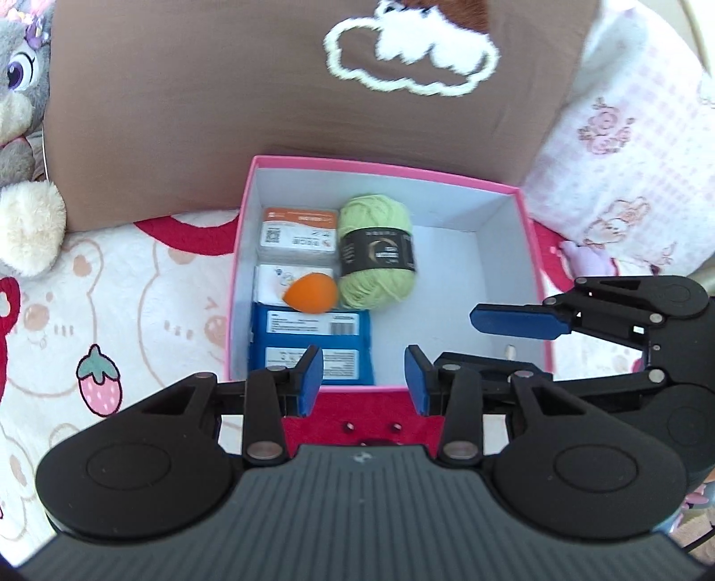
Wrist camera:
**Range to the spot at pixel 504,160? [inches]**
13.2 inches

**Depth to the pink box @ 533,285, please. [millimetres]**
309 millimetres

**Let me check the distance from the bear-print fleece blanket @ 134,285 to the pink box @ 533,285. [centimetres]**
43.7 centimetres

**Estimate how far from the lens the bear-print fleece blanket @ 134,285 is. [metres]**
0.320 metres

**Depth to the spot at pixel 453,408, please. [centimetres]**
7.9 centimetres

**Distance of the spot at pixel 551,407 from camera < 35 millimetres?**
No

